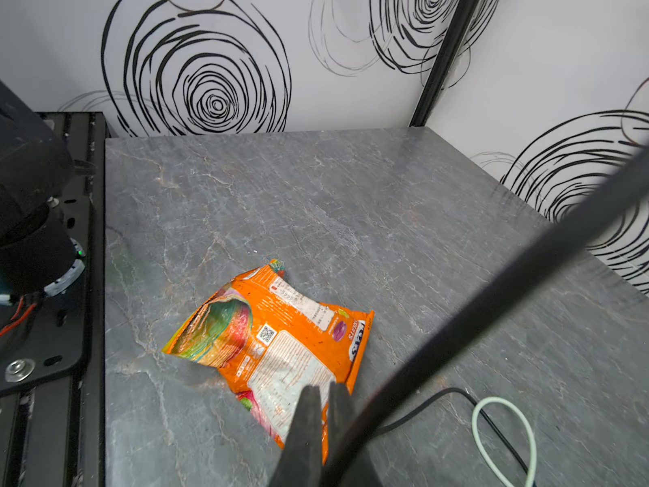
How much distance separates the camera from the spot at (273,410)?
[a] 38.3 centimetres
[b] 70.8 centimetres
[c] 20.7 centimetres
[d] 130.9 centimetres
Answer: [c]
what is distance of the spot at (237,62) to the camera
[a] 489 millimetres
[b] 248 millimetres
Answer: [a]
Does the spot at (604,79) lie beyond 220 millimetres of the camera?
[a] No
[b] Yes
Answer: [b]
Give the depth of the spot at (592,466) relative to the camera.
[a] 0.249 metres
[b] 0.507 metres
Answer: [a]
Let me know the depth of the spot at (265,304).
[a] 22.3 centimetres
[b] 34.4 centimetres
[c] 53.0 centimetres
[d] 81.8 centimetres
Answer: [a]
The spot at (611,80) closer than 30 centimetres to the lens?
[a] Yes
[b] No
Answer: [b]
